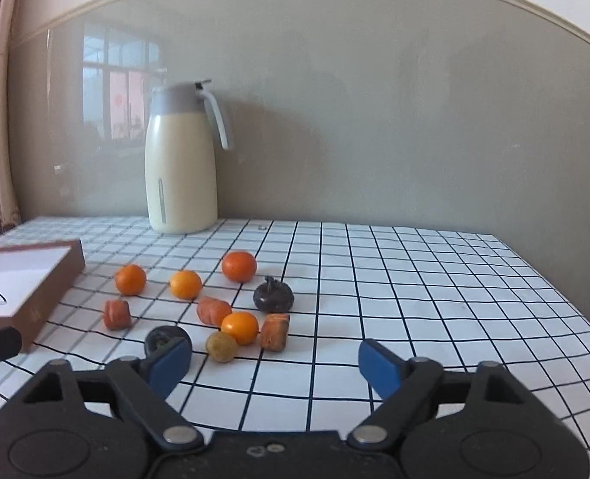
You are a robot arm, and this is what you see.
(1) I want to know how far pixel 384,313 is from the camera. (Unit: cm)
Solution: 34.6
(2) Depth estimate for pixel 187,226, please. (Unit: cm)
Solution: 55.7
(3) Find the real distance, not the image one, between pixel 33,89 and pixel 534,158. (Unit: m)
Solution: 1.277
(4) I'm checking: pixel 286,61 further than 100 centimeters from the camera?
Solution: nope
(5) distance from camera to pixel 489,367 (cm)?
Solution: 7.9
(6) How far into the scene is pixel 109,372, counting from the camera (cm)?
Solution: 7.4
